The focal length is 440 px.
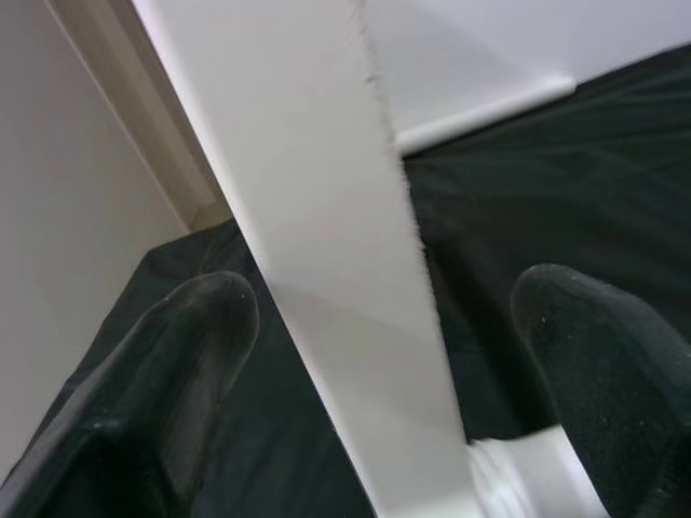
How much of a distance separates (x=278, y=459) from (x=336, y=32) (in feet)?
0.856

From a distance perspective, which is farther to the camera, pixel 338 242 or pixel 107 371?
pixel 338 242

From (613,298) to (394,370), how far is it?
0.193 feet

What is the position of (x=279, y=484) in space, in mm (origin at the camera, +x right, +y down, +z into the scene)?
(-42, 134, 258)

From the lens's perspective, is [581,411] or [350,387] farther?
[350,387]

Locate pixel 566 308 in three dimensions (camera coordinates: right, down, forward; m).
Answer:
(0.040, 0.009, 0.080)

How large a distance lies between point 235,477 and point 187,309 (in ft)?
0.790

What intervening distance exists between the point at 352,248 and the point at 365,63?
3.8cm

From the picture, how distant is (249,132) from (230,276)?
29 mm

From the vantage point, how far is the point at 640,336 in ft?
0.213

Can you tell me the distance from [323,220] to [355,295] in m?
0.020

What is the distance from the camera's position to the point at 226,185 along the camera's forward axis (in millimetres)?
88

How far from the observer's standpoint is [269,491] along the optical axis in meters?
0.256

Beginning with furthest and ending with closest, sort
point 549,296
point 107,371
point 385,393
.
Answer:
1. point 385,393
2. point 549,296
3. point 107,371

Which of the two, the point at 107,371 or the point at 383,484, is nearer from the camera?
the point at 107,371

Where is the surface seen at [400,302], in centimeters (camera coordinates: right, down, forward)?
(1.2, 1.1, 10.6)

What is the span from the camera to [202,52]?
0.248 feet

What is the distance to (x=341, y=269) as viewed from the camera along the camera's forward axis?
0.099 meters

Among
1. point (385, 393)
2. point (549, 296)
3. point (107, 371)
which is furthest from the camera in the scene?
point (385, 393)

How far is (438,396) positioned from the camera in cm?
12.5

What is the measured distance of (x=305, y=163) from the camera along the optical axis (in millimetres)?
87

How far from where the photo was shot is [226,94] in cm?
7.9

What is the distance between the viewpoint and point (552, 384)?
0.087 metres
